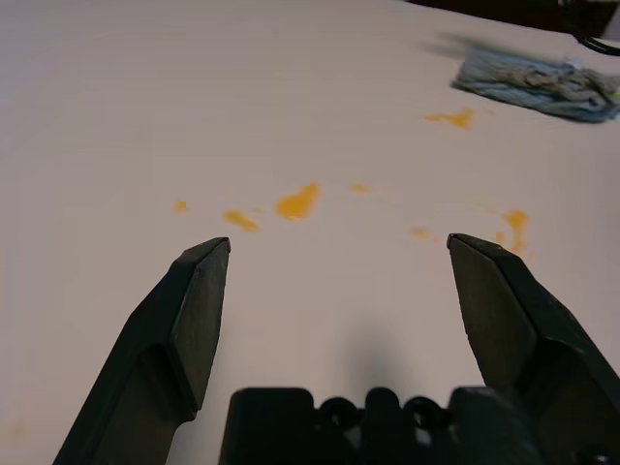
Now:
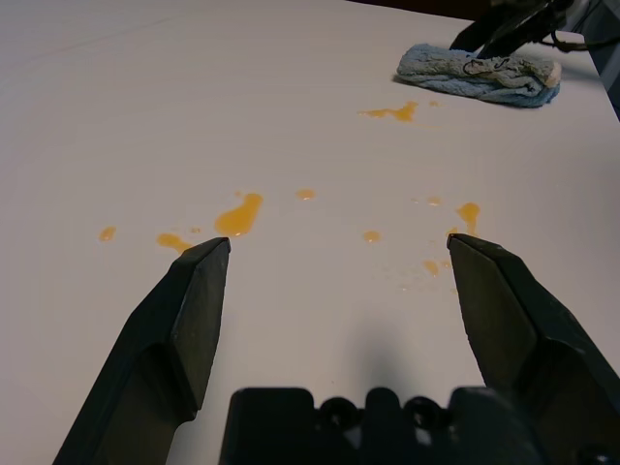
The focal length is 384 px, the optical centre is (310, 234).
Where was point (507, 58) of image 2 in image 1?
[571, 71]
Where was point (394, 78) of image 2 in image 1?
[452, 84]
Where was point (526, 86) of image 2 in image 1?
[589, 100]
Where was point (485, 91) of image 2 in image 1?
[545, 103]
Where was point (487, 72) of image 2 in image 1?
[550, 83]
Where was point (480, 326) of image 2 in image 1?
on the gripper
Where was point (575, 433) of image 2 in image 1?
on the gripper
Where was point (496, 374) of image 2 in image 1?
on the gripper
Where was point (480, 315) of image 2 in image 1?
on the gripper
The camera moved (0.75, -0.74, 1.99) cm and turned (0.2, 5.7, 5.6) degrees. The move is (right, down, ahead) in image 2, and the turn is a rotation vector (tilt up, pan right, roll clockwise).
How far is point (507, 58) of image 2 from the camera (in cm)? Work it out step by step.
In image 1: (571, 71)
Lens distortion: small
Corrected for the turn = (571, 71) rotated by (-0.2, -5.7, -5.6) degrees = (503, 60)
Disparity in x = 503 - 507 = -4 px, too small to triangulate
Estimated depth ≈ 38.9 cm
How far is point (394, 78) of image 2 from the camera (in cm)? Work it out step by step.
In image 1: (452, 84)
Lens distortion: small
Corrected for the turn = (452, 84) rotated by (-0.2, -5.7, -5.6) degrees = (395, 79)
Disparity in x = 395 - 394 = 1 px, too small to triangulate
Estimated depth ≈ 43.4 cm
